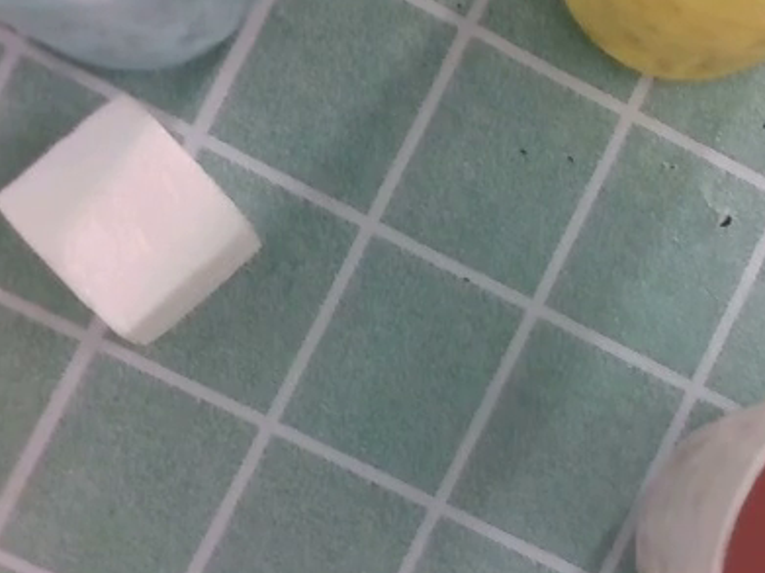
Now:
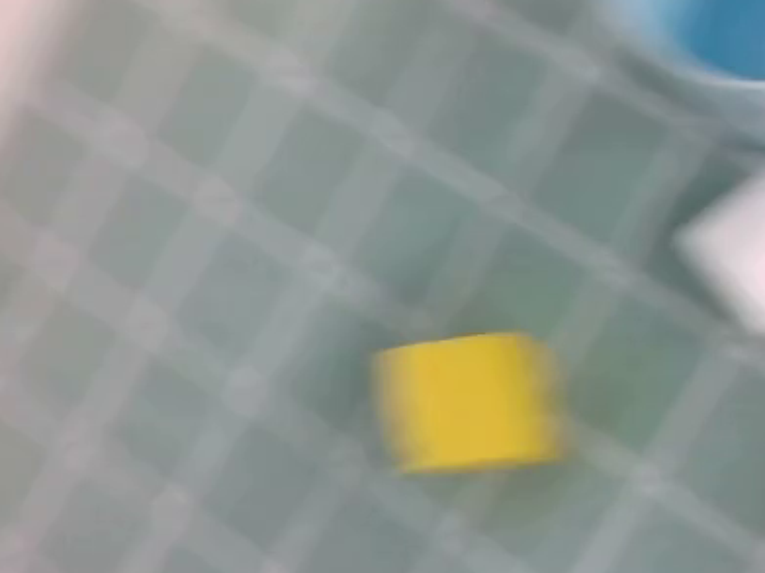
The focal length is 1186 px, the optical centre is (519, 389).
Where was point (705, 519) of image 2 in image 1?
out of view
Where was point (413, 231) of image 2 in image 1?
out of view
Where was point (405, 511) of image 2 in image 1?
out of view
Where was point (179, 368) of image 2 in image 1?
out of view
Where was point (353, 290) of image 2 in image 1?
out of view
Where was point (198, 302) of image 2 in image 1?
out of view
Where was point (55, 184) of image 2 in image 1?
out of view
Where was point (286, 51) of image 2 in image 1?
out of view
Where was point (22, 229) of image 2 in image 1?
out of view
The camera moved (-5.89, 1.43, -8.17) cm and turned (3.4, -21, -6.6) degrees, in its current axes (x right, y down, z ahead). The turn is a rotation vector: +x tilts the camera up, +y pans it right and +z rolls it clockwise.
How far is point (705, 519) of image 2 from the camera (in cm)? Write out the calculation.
In image 1: out of view, so can't triangulate
Depth by eye ~ 35.7 cm
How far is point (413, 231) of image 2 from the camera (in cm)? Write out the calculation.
In image 1: out of view, so can't triangulate
Depth by eye ~ 39.4 cm
